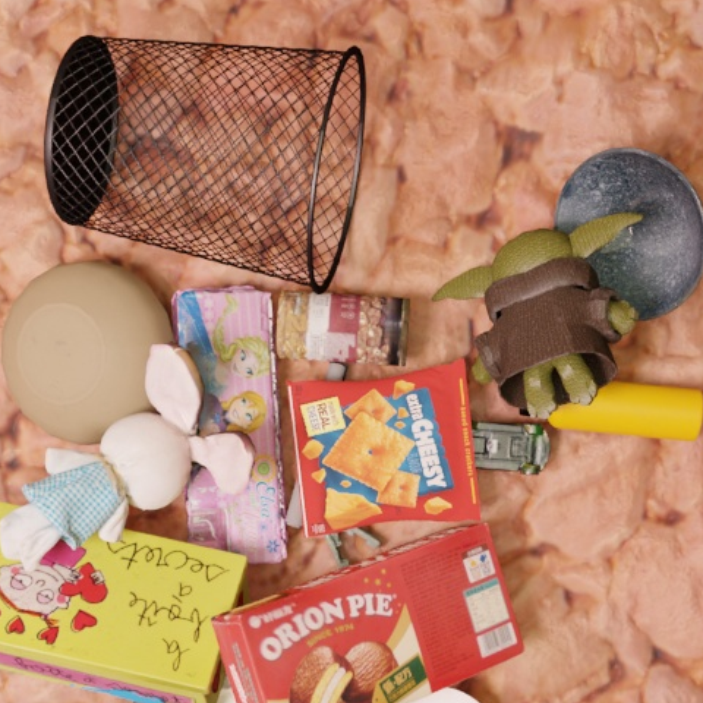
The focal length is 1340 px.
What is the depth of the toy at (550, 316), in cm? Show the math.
Edges: (435, 299), (624, 300)
Physical size ≈ 14.8 cm
Size in the image = √((624 - 435)² + (300 - 299)²) = 189 px
Depth = focal length × physical size / size in the image = 1340 × 14.8 / 189 = 104.9 cm
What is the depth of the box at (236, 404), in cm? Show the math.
Edges: (234, 287), (251, 563)
Physical size ≈ 22.7 cm
Size in the image = √((251 - 234)² + (563 - 287)²) = 277 px
Depth = focal length × physical size / size in the image = 1340 × 22.7 / 277 = 109.8 cm
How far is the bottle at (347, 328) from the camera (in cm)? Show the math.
Edges: (275, 324), (404, 331)
Physical size ≈ 10.5 cm
Size in the image = √((404 - 275)² + (331 - 324)²) = 129 px
Depth = focal length × physical size / size in the image = 1340 × 10.5 / 129 = 109.1 cm
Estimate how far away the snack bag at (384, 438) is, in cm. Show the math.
Edges: (296, 463), (474, 445)
Physical size ≈ 14.5 cm
Size in the image = √((474 - 296)² + (463 - 445)²) = 179 px
Depth = focal length × physical size / size in the image = 1340 × 14.5 / 179 = 108.5 cm
